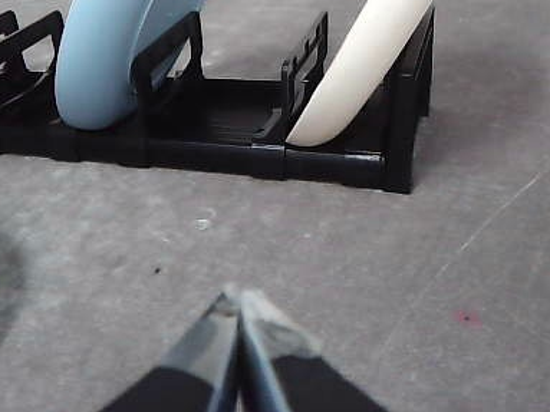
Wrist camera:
Q1. Which is at less depth: the point at (471, 409) or the point at (82, 53)?
A1. the point at (471, 409)

Q2. What is the Euclidean distance between the point at (471, 409) and the point at (543, 365)?
A2. 1.6 in

Q3. Identify whichever of the point at (25, 118) and the point at (335, 109) lies farther from the camera.
A3. the point at (25, 118)

Q4. Tell me the distance between the point at (82, 53) and the point at (335, 109).
A4. 5.9 in

Q5. Is it the point at (359, 17) or the point at (63, 195) that's closer to the camera?
A5. the point at (359, 17)

